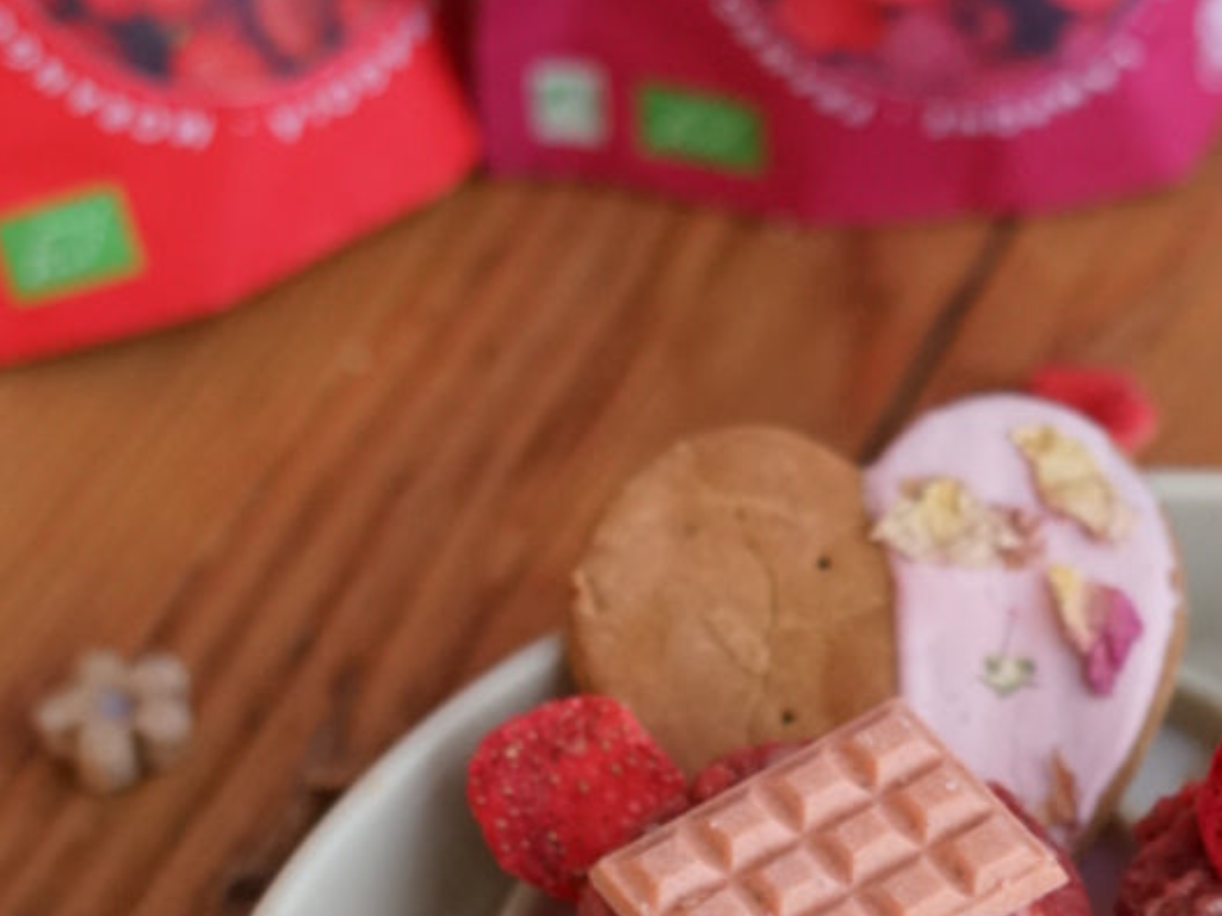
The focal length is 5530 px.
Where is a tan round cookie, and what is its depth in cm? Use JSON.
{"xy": [733, 597], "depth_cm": 58.7}
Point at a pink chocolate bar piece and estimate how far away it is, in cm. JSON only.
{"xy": [824, 877], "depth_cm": 54.7}
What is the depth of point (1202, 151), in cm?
67.9
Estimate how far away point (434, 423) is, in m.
0.657
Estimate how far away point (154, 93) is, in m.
0.639
